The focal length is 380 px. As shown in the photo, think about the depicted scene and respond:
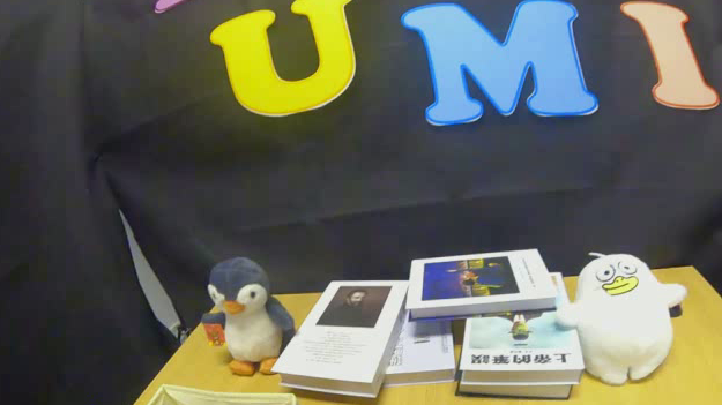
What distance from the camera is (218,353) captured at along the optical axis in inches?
27.78

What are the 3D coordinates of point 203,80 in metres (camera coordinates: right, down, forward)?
(-0.383, -0.372, 0.853)

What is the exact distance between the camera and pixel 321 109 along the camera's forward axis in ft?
2.684

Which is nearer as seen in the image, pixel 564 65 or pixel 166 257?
pixel 564 65

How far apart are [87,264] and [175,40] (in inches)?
29.70

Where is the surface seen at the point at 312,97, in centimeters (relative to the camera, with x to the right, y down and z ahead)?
(-10.6, -27.3, 81.4)

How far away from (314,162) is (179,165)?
15.40 inches

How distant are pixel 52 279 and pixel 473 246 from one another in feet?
3.647

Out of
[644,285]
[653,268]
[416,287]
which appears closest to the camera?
[644,285]

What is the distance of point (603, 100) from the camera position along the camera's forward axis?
64.3cm

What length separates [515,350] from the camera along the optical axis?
44.6 cm

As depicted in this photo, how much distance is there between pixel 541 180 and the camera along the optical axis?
741 millimetres

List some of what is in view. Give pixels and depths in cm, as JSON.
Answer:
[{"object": "penguin plush", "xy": [247, 314], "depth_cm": 59.1}, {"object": "white duck plush", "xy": [622, 316], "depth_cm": 38.9}]

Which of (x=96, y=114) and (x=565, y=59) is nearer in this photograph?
(x=565, y=59)

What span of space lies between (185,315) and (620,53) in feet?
4.934

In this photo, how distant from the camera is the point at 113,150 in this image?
3.222 ft

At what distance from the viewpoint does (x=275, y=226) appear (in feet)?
3.102

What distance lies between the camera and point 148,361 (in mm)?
1007
